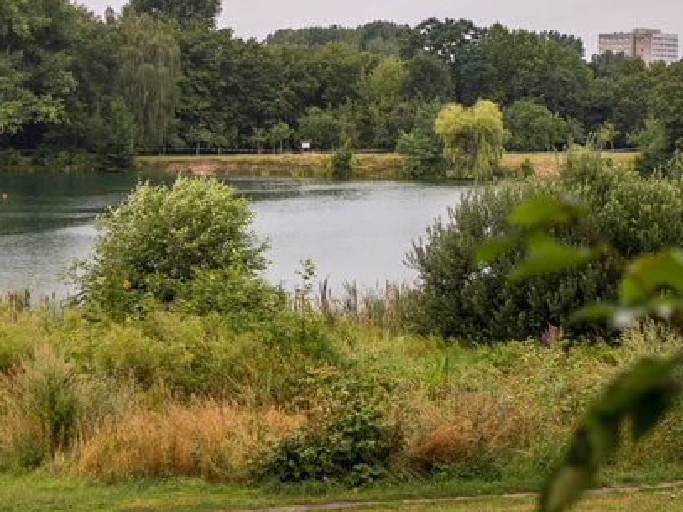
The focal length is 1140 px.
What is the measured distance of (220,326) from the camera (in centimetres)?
1605

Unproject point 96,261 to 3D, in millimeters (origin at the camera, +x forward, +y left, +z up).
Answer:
(20209, 4408, -94)

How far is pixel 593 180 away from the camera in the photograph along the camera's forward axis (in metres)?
21.9

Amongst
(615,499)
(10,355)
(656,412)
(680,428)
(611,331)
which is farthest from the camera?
(611,331)

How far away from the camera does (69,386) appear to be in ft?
45.6

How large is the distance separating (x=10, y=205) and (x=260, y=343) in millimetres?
45631

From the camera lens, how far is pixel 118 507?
11.3 meters

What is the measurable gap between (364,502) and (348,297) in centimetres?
1313

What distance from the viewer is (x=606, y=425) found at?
1.32 meters

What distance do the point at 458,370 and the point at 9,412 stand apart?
619 centimetres

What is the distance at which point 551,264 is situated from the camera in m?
1.40

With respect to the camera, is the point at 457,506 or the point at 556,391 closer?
the point at 457,506

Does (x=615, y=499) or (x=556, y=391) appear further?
(x=556, y=391)

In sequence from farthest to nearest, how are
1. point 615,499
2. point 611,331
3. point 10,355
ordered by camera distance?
point 611,331
point 10,355
point 615,499

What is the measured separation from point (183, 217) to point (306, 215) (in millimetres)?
35085

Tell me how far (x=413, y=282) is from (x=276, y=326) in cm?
1585

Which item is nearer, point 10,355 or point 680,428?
point 680,428

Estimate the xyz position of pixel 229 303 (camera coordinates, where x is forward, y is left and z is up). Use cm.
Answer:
(1715, 171, -71)

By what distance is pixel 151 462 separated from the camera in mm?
12717

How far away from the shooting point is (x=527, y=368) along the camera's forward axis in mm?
15865

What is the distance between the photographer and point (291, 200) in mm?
63295

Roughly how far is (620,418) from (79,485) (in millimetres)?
11624

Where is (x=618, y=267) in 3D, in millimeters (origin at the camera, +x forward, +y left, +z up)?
(1579, -371, -14)
